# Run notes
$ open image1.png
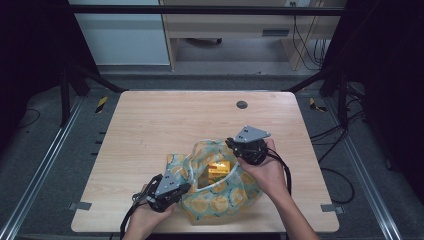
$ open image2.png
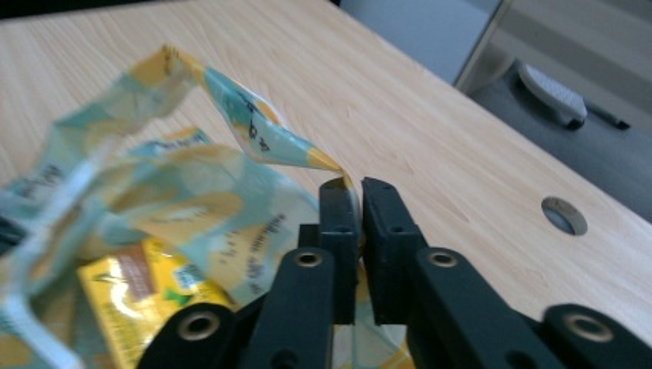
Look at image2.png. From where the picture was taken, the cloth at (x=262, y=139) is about 12.8 cm away.
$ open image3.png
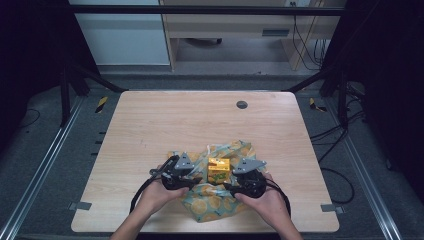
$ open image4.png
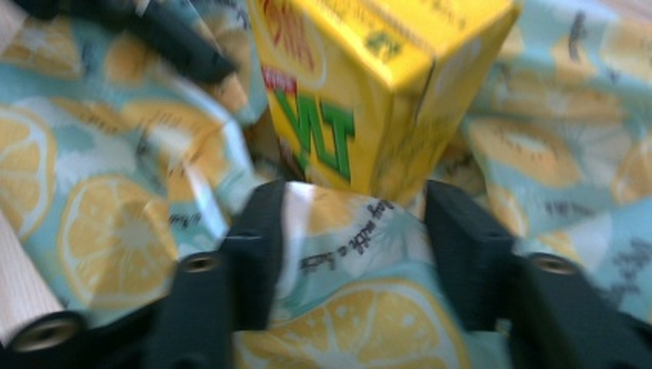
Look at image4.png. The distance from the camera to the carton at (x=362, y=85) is 7.6 cm.
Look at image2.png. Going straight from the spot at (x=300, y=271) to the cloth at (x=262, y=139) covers 7.3 cm.
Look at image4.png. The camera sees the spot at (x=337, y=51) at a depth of 7.5 cm.
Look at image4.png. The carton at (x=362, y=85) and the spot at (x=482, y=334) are 6.4 cm apart.
